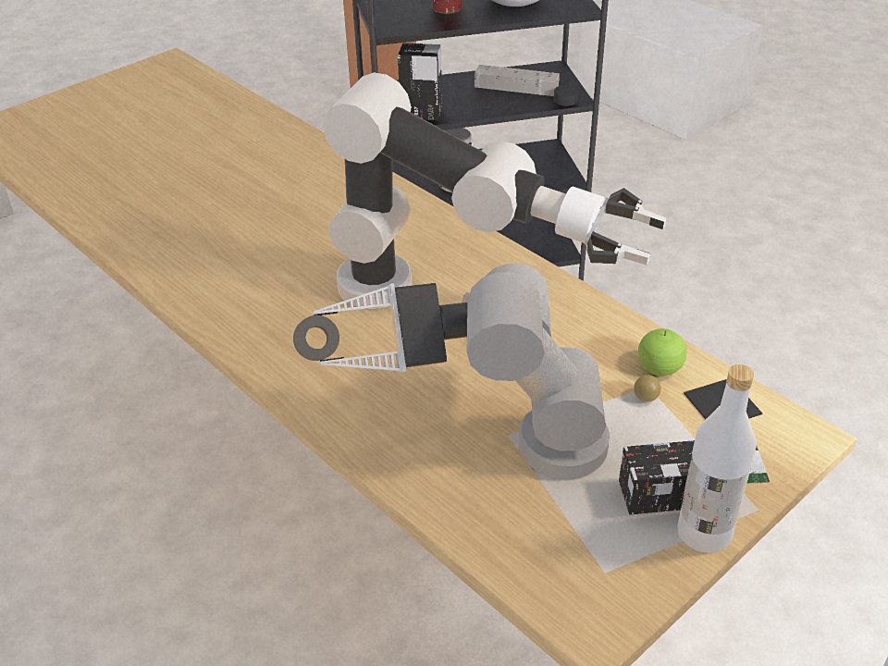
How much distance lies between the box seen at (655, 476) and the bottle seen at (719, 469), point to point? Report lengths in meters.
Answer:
about 0.13 m
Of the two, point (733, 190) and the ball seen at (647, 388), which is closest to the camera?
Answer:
the ball seen at (647, 388)
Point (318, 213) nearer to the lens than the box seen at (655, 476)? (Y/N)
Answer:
N
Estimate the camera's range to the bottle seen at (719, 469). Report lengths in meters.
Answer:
about 1.32 m
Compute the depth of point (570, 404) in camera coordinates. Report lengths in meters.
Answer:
about 1.44 m
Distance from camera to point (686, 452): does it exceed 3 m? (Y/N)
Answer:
N
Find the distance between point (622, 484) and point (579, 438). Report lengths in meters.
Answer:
about 0.09 m
